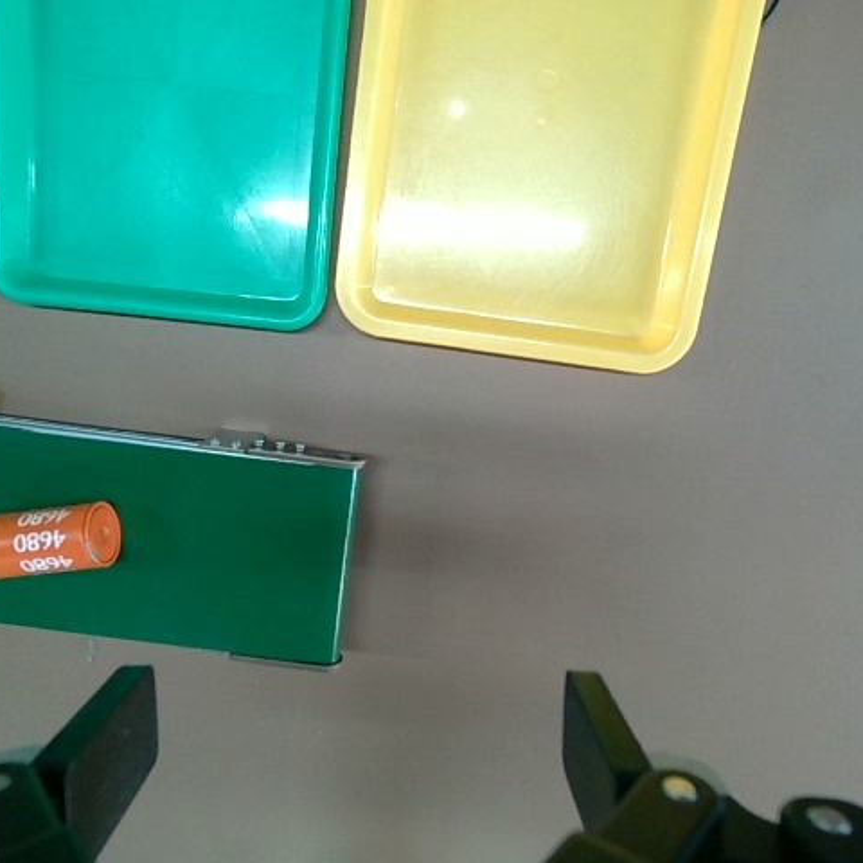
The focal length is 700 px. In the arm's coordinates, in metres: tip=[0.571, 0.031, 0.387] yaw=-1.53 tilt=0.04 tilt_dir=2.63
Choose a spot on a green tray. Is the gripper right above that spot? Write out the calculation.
Green tray: at (238, 531)
Going straight down, the gripper lands at: (404, 435)
Gap right in the image ≈ -0.118 m
Gap up in the image ≈ -0.057 m
Image right, in the arm's axes = (cos(yaw), sin(yaw)) = (cos(-1.53), sin(-1.53)) = (0.041, -0.999)
Image up, in the arm's axes = (-sin(yaw), cos(yaw)) = (0.999, 0.041)
Move = gap right × image right + gap up × image up = -0.118 × (0.041, -0.999) + (-0.057) × (0.999, 0.041) = (-0.062, 0.116) m
Goal = tip + move = (0.571, 0.031) + (-0.062, 0.116) = (0.509, 0.147) m
Length of the move = √((-0.062)² + 0.116²) = 0.132 m
Lined up (within 0.02 m)? 0.132 ≥ 0.02, so no
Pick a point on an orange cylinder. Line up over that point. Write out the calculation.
Orange cylinder: at (45, 540)
Going straight down, the gripper lands at: (404, 435)
Gap right in the image ≈ -0.239 m
Gap up in the image ≈ -0.053 m
Image right, in the arm's axes = (cos(yaw), sin(yaw)) = (cos(-1.53), sin(-1.53)) = (0.041, -0.999)
Image up, in the arm's axes = (-sin(yaw), cos(yaw)) = (0.999, 0.041)
Move = gap right × image right + gap up × image up = -0.239 × (0.041, -0.999) + (-0.053) × (0.999, 0.041) = (-0.063, 0.237) m
Goal = tip + move = (0.571, 0.031) + (-0.063, 0.237) = (0.508, 0.268) m
Length of the move = √((-0.063)² + 0.237²) = 0.245 m
Lined up to begin with (within 0.02 m)? 0.245 ≥ 0.02, so no
